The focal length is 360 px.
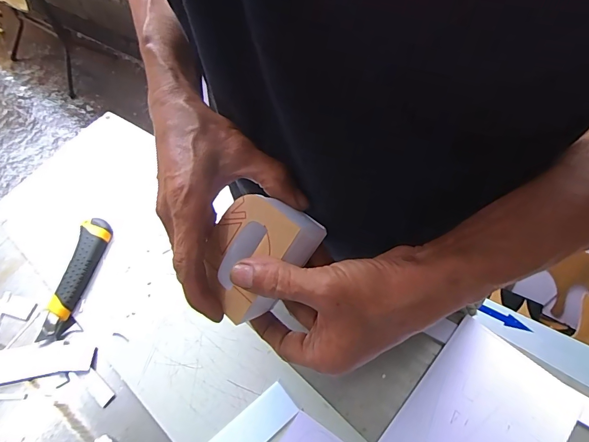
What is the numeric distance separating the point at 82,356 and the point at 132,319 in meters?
0.067

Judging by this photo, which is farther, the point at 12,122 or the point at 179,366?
the point at 12,122

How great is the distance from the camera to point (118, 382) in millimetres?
417

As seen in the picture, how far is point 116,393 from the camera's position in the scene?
41.1 centimetres

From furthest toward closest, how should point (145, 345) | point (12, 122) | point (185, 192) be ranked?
point (12, 122)
point (145, 345)
point (185, 192)

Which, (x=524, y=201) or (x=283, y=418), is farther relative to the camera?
(x=283, y=418)

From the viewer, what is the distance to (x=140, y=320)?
44.7 centimetres

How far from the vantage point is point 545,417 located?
0.380m

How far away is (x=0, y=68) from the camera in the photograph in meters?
1.879

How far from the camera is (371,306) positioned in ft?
0.674

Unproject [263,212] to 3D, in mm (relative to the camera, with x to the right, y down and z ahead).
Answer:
(-20, -5, 240)

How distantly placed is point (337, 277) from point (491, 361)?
0.300 meters

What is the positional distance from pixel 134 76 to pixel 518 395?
6.339 feet

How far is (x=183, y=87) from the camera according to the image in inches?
10.60

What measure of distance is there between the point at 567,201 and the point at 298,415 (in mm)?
321

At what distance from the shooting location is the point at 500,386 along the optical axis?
1.291 feet

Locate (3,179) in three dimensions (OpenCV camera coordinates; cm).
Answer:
(-117.8, -16.9, 147.4)

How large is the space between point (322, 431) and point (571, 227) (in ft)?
1.002

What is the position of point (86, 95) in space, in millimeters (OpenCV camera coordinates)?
(-974, -589, 1701)

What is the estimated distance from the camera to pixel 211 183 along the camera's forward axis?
24.4 cm

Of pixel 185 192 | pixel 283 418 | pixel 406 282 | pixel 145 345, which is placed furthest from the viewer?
pixel 145 345

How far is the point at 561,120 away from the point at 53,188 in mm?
630

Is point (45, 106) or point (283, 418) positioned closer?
point (283, 418)
